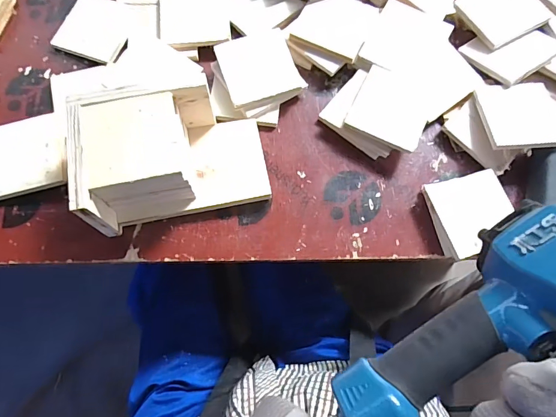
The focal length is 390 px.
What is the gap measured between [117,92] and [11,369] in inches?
40.82

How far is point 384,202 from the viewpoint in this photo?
1.543ft

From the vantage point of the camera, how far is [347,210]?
46.5 cm

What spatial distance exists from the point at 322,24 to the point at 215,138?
0.206 meters

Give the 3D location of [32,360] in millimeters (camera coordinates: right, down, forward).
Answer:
(-688, 426, 1088)

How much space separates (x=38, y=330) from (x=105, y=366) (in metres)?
0.263

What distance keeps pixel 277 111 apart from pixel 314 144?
63 mm

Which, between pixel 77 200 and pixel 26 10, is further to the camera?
pixel 26 10

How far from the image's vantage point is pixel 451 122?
0.495 meters

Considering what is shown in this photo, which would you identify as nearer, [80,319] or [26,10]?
[26,10]

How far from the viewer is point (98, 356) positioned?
1007 mm

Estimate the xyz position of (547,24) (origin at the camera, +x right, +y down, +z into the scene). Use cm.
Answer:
(35.3, -24.1, 50.9)

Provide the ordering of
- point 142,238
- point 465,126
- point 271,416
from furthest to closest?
1. point 465,126
2. point 142,238
3. point 271,416

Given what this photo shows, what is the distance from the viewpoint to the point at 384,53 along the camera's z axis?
498 millimetres

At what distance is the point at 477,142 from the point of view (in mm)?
478

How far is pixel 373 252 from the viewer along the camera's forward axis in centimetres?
45.1

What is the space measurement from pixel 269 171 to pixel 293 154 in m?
0.039

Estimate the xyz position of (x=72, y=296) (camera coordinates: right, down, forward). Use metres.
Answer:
(-0.624, 0.268, 1.181)

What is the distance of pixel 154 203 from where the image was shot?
0.424 metres

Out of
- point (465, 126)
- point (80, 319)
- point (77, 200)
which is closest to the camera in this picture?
point (77, 200)

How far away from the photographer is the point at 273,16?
514 millimetres

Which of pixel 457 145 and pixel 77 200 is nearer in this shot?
pixel 77 200

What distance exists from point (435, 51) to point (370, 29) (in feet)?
0.287
